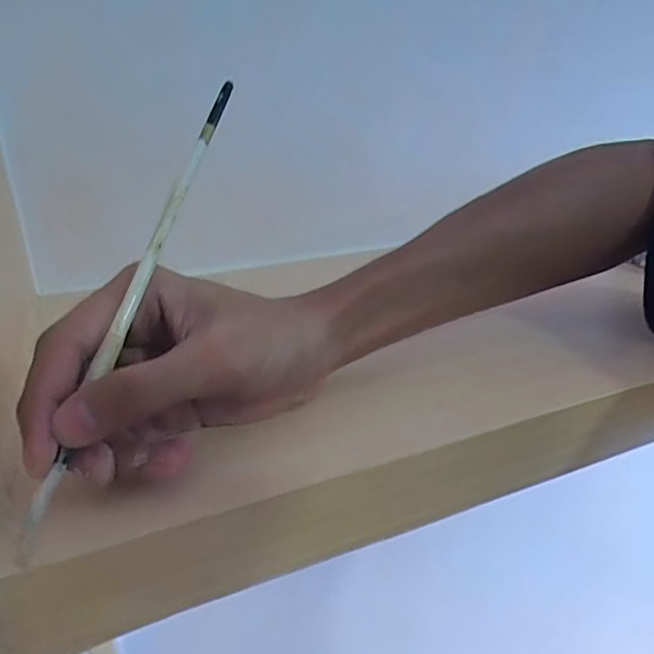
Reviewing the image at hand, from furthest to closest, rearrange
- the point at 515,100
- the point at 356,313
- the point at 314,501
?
1. the point at 515,100
2. the point at 356,313
3. the point at 314,501

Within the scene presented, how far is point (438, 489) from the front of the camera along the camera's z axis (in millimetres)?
236

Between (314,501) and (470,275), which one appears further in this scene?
(470,275)

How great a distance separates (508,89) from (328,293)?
16.7 centimetres

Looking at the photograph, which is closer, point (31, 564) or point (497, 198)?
point (31, 564)

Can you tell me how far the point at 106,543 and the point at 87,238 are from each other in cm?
30.5

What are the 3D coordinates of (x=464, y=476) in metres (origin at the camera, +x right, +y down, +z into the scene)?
(0.061, 0.066, 0.239)

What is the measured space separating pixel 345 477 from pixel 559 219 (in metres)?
0.184

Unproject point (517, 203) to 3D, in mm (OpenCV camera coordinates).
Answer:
(105, -68, 296)

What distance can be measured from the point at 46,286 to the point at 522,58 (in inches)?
14.67

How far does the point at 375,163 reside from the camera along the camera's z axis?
457 millimetres

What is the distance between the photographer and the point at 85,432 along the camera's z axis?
18.0 centimetres

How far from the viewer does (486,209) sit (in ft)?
0.983

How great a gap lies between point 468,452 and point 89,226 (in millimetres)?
342

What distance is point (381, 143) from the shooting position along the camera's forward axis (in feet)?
1.400

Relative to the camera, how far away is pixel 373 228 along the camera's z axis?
1.822 ft

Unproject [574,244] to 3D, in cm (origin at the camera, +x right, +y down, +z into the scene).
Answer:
(14.1, -4.7, 30.6)

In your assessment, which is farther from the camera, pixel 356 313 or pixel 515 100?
pixel 515 100

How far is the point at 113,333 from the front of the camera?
199mm

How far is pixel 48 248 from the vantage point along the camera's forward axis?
1.377ft

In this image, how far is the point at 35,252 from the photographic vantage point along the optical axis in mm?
419

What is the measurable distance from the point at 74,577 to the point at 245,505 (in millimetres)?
60

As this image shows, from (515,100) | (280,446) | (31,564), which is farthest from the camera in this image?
(515,100)
